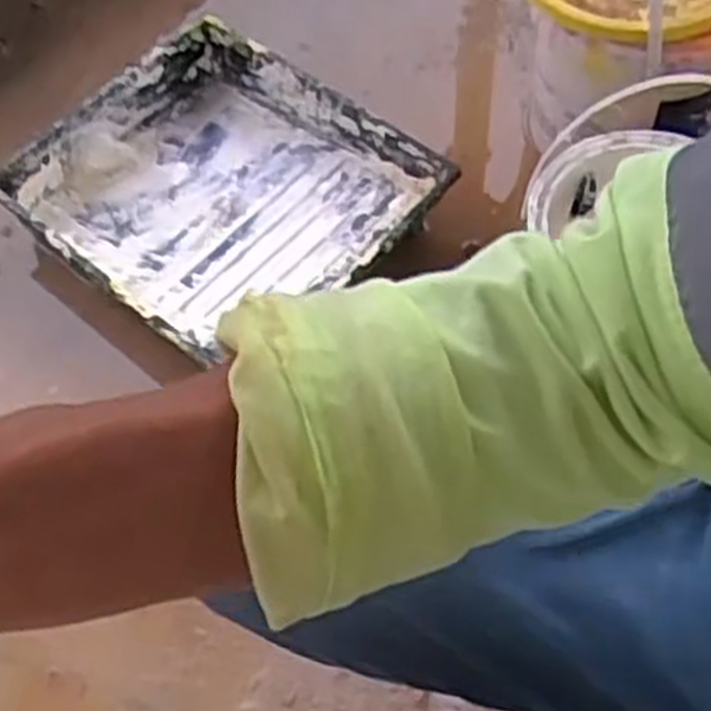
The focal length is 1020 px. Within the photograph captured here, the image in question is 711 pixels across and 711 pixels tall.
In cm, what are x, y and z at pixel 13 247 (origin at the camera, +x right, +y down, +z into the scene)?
(-32.9, -10.3, 97.7)

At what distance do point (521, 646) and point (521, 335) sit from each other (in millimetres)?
271

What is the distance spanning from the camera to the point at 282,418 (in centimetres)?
26.2

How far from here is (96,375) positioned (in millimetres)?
927

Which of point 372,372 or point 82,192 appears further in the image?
point 82,192

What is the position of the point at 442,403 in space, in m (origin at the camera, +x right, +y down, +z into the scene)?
(0.024, 0.013, 0.277)

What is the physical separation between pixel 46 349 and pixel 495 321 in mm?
717

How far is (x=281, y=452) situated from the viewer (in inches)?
10.30

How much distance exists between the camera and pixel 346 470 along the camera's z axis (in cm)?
26.6

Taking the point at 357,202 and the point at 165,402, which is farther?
the point at 357,202

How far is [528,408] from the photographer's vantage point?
0.935 feet

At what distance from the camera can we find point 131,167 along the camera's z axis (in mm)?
979

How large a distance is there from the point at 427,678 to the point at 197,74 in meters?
0.70

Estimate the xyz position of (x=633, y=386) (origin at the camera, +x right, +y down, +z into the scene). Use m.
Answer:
(0.078, 0.009, 0.285)

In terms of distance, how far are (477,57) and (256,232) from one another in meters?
0.32

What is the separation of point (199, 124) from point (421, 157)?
0.810ft

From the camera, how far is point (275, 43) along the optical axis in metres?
1.05

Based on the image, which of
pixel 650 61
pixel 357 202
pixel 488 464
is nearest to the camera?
pixel 488 464

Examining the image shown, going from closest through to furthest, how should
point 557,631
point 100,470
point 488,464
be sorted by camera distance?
point 100,470 < point 488,464 < point 557,631

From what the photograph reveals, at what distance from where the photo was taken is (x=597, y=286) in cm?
28.3

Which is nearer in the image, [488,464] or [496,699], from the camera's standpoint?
[488,464]

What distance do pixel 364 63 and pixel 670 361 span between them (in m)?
0.84

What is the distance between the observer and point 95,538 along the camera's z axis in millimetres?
255
